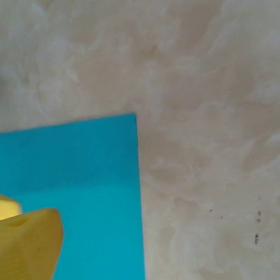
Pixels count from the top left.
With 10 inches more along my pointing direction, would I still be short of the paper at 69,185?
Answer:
No
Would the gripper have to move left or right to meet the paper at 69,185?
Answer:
Left
